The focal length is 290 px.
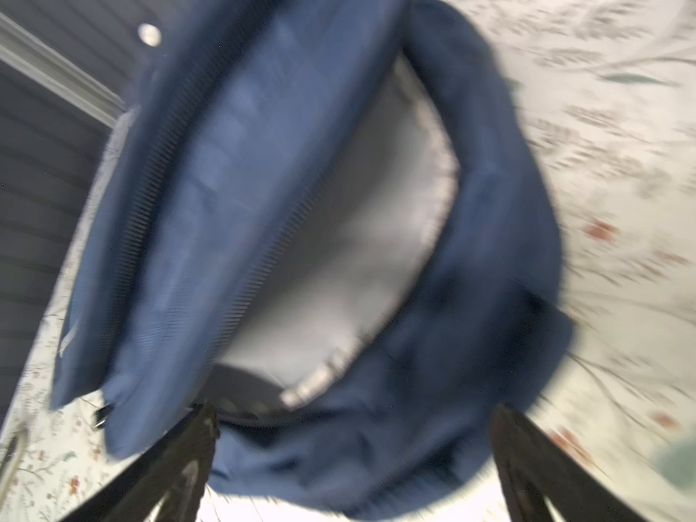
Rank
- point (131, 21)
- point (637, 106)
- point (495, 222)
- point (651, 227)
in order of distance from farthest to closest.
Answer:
point (131, 21) > point (637, 106) > point (651, 227) > point (495, 222)

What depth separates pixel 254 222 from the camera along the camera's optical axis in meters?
0.10

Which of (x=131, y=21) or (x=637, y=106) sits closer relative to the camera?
(x=637, y=106)

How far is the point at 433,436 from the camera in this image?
5.16 inches

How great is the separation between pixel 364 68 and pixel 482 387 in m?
0.13

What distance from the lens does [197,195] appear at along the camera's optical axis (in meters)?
0.10

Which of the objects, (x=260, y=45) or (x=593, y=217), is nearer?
(x=260, y=45)

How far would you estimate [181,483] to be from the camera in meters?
0.08

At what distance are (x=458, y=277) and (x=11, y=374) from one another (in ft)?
2.41

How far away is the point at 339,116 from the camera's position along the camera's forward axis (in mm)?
100

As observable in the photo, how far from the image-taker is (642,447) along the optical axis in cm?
15.1

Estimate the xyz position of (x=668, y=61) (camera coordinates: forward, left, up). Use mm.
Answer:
(194, -223, 129)

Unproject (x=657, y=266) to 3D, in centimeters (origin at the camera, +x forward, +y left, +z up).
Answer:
(16.7, -18.2, -0.3)

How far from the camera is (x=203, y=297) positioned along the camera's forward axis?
102mm

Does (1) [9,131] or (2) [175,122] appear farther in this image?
(1) [9,131]

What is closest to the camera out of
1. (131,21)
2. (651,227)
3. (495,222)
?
(495,222)

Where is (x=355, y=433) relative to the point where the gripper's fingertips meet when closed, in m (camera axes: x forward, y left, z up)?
(0.037, -0.002, -0.023)

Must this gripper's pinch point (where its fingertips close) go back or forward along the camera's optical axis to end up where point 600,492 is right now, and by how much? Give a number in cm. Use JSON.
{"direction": "back", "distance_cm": 3.5}

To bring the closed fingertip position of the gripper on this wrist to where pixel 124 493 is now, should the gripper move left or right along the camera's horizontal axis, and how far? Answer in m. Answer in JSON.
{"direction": "left", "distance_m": 0.047}

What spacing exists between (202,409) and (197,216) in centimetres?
5.9

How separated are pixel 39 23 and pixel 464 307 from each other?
805mm

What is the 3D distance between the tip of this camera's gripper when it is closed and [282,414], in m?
0.07

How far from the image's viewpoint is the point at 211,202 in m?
0.10

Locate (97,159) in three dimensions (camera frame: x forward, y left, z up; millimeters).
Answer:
(635, 533, 203)

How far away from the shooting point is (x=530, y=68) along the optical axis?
0.24 meters

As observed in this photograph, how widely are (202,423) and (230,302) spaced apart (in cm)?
3.4
